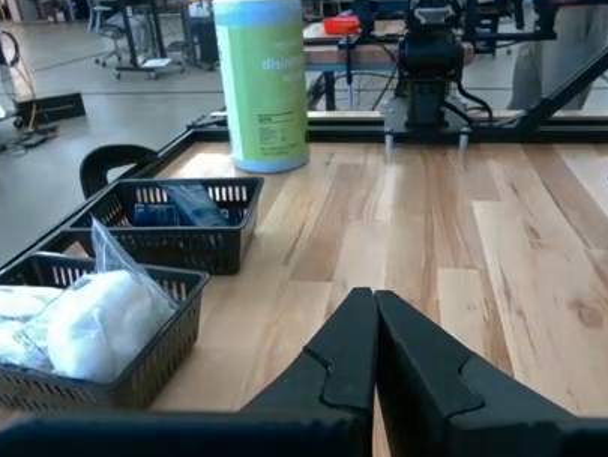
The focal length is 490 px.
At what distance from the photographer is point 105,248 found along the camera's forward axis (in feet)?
0.97

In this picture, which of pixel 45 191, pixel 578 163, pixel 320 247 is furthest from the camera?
pixel 45 191

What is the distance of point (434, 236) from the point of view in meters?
0.47

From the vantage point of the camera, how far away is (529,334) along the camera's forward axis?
336 mm

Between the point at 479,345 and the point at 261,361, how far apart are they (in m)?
0.15

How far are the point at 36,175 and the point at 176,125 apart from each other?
3.819 ft

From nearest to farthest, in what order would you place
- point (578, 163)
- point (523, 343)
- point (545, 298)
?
point (523, 343) → point (545, 298) → point (578, 163)

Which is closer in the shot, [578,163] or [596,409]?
[596,409]

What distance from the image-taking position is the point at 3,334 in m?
0.28

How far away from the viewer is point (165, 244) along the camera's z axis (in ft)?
1.36

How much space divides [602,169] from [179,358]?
55.0cm

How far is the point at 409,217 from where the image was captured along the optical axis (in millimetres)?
509

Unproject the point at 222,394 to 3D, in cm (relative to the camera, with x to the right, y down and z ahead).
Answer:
(-5.2, 10.6, 31.2)

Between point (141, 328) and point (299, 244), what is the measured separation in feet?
0.69

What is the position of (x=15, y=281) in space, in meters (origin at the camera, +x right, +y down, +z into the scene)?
(-0.214, 0.040, 0.369)

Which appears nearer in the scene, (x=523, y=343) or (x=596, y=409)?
(x=596, y=409)

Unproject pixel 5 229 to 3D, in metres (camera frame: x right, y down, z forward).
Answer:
(-1.551, 0.004, 2.589)

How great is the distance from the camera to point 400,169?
635 millimetres

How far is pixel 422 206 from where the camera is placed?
529mm

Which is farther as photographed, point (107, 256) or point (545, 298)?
point (545, 298)

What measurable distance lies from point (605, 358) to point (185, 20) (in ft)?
19.91

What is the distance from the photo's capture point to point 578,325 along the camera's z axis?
34.0 cm

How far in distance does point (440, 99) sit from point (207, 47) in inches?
220.22
